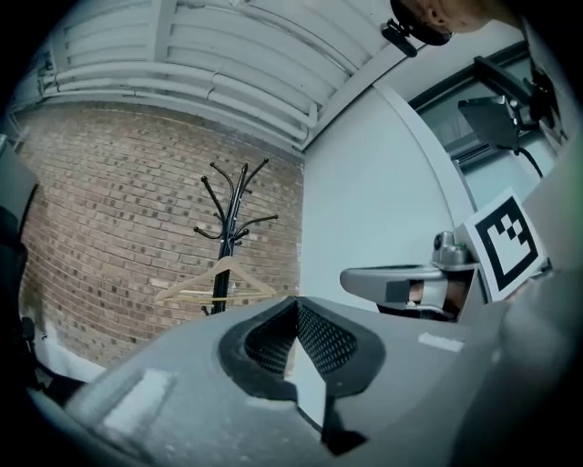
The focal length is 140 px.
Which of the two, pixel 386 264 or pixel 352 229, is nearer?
pixel 386 264

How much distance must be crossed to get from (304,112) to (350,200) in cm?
117.1

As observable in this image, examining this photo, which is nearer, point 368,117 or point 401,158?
point 401,158

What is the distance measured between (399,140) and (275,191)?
97.5 cm

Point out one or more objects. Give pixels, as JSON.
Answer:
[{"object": "hanger", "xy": [216, 281]}]

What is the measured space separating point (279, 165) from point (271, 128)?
37.0cm

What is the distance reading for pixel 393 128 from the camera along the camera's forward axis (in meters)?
0.584

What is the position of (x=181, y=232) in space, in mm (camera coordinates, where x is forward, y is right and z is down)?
(725, -691, 8)

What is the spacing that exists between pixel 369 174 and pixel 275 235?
2.583ft

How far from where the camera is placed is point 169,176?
72.8 cm

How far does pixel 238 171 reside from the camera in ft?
3.368

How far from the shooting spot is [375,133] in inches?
27.64

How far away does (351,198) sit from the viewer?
826 mm

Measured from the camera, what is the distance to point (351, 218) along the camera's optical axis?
79.8 cm

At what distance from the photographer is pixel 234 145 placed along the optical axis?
105.4 cm

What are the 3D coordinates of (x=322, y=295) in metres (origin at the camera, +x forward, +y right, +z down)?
(0.859, 0.202, 0.431)

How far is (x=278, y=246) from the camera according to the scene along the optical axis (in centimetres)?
107.3

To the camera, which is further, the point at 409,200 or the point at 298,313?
the point at 409,200
